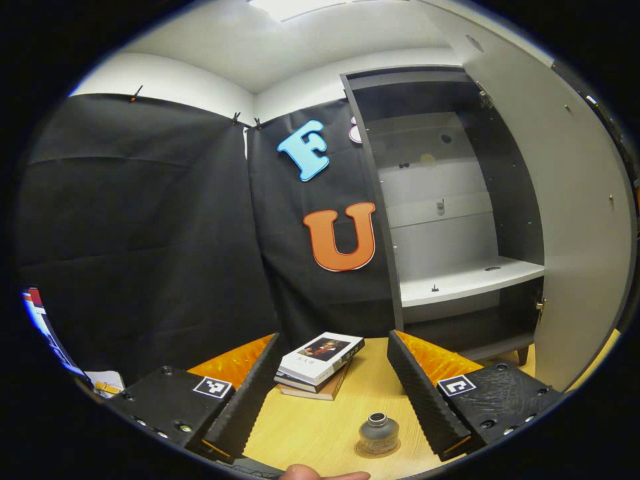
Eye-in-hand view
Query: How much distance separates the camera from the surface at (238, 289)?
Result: 31.8 inches
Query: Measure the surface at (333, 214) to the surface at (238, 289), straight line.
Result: 20.4 inches
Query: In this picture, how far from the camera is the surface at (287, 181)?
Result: 37.4 inches
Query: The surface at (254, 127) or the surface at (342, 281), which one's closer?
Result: the surface at (342, 281)
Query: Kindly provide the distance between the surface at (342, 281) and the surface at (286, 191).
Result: 20.3 inches
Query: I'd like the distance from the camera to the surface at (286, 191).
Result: 37.1 inches
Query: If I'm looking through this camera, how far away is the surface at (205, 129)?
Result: 28.8 inches
